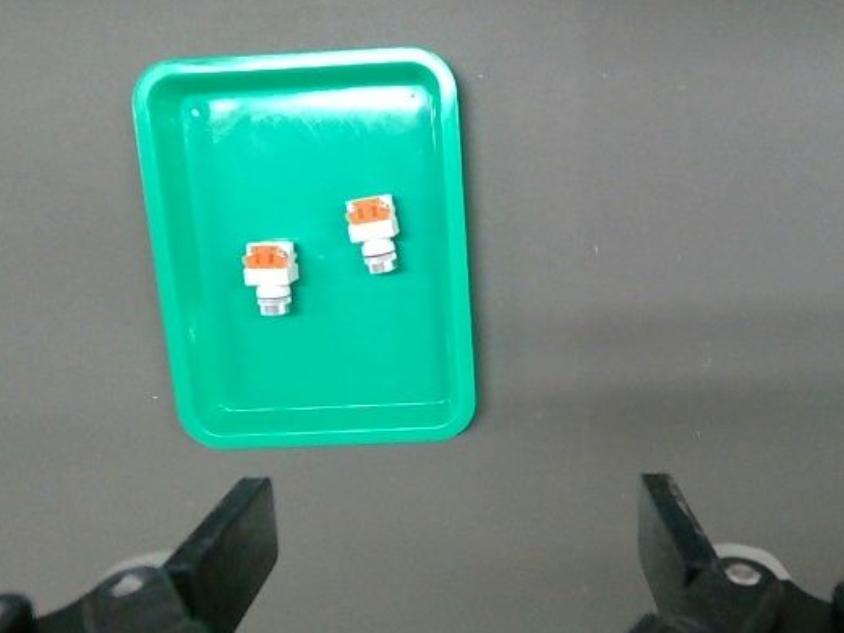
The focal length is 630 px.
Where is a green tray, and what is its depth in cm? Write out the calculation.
Pixel: (258, 144)
Edges: (293, 55), (315, 444)
Apparent size = √((315 − 293)² + (444 − 55)²) = 390 px
Physical size ≈ 33.3 cm
Distance = focal length × physical size ÷ apparent size = 630 × 33.3 ÷ 390 = 53.8 cm
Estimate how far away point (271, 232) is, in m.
0.551
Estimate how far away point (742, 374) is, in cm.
56.9
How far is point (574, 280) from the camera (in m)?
0.556
